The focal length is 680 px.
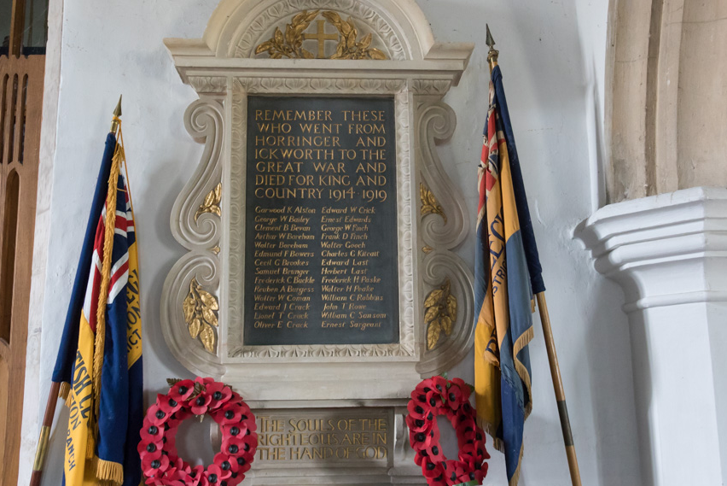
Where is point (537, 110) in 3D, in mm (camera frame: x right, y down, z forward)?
(779, -594, 3019)

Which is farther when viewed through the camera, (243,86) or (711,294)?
(243,86)

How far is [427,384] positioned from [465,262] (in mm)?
591

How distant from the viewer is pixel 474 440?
2.43 meters

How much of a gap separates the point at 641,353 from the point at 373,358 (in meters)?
1.06

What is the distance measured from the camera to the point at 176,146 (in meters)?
2.88

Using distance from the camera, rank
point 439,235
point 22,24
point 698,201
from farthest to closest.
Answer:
point 22,24 → point 439,235 → point 698,201

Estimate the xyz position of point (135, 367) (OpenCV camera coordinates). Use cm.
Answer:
(-86, 47, 256)

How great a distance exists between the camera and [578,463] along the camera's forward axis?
273 cm

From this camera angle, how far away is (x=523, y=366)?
97.4 inches

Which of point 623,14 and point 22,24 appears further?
point 22,24

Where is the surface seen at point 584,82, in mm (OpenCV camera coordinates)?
(992, -722, 3023)

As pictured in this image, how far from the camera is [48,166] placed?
9.70ft

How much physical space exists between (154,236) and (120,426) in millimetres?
780

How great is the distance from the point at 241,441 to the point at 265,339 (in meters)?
0.45

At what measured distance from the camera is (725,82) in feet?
8.22

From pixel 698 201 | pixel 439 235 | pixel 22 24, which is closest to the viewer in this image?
pixel 698 201

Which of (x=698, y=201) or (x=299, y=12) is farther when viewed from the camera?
(x=299, y=12)

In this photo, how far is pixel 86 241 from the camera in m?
2.59

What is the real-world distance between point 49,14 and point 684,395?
10.2ft

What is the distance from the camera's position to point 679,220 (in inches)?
93.8

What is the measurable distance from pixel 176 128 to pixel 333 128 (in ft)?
2.23

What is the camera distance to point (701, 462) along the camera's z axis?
7.73 ft
